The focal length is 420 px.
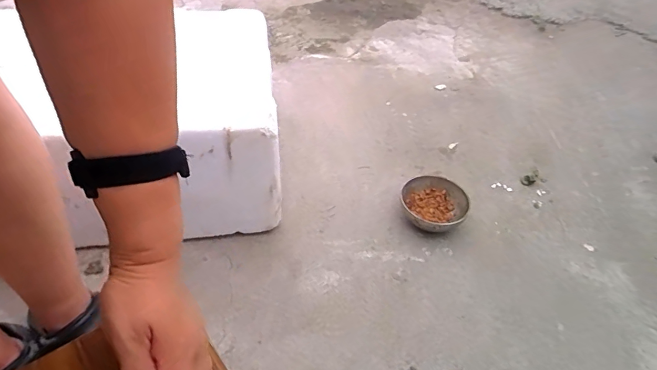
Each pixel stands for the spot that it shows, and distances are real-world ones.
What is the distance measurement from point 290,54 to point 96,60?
1.153 metres

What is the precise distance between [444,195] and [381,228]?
0.146m

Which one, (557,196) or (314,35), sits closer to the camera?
(557,196)

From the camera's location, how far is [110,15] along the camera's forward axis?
0.798 feet

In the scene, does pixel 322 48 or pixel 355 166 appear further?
pixel 322 48

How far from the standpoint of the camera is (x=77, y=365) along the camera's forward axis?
14.68 inches

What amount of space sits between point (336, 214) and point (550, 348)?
437 mm

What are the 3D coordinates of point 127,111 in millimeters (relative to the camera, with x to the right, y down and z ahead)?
(-126, -46, 264)

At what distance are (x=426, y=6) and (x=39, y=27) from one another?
162.9 cm

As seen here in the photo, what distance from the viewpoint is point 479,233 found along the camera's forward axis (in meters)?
0.831

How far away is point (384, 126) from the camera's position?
108.9 cm

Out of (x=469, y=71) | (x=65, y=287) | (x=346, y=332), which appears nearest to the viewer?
(x=65, y=287)

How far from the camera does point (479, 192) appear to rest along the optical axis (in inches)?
35.25

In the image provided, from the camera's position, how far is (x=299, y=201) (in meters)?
0.883

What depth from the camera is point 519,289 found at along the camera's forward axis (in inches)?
29.27

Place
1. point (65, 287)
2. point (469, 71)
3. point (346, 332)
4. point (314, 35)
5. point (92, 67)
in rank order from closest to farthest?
point (92, 67) → point (65, 287) → point (346, 332) → point (469, 71) → point (314, 35)

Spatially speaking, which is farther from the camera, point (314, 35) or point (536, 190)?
point (314, 35)

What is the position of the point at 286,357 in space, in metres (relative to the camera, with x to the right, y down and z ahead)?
(-0.065, 0.268, 0.652)

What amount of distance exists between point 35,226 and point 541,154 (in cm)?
98.5

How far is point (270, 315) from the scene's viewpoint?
69.9 centimetres

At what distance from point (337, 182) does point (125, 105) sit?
0.673 metres

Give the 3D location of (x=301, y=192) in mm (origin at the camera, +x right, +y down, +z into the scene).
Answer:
(-57, 15, 899)

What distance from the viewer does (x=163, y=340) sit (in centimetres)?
29.4
